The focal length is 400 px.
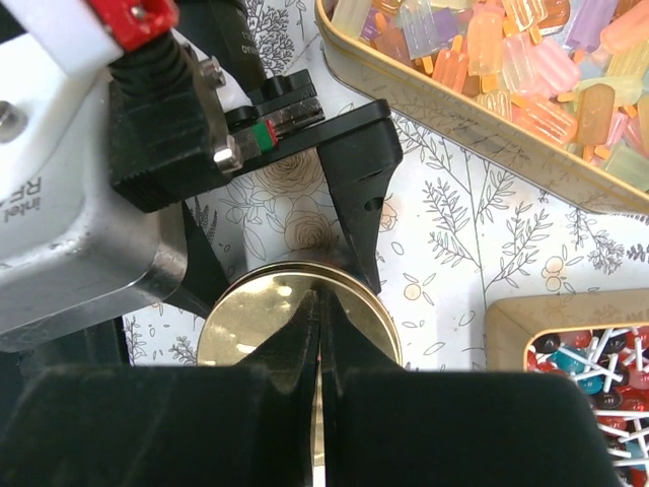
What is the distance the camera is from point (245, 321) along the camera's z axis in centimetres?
15.5

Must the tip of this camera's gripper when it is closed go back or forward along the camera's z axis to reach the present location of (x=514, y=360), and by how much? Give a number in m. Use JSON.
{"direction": "forward", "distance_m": 0.029}

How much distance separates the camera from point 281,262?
15.6 centimetres

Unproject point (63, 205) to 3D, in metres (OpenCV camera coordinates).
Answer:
(-0.034, -0.006, 0.051)

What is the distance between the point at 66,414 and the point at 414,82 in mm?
158

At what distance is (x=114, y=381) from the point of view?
34 mm

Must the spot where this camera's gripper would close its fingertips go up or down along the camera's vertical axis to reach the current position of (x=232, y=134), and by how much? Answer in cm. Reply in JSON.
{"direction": "up", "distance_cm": 4.9}

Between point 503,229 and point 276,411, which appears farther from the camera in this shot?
point 503,229

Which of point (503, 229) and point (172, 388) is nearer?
point (172, 388)

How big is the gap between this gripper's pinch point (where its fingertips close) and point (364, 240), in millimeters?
32

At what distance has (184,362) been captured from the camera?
9.19 inches

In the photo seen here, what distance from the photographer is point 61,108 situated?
0.055 meters

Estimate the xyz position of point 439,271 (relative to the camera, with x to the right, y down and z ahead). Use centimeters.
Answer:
(6.2, 1.3, 21.6)

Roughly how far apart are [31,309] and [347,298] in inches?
4.11

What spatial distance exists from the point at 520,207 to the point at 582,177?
0.154 ft

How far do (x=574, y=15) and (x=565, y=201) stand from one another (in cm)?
8.7

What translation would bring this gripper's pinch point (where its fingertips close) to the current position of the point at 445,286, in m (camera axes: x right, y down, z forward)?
(0.067, 0.002, 0.067)

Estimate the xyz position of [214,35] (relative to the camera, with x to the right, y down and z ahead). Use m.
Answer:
(-0.034, -0.066, 0.122)

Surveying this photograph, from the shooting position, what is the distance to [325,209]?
0.706 feet

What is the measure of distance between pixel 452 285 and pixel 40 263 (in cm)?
19.7

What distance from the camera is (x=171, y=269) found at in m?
0.066

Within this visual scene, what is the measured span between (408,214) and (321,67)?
89mm

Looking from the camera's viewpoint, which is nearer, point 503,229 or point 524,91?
point 524,91

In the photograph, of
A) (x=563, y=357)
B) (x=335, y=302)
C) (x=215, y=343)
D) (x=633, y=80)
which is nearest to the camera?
(x=335, y=302)

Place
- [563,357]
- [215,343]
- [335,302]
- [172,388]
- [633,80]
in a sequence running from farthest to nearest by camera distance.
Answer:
[563,357] > [633,80] > [215,343] > [335,302] > [172,388]

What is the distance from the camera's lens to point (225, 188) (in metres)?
0.217

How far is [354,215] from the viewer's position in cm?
14.8
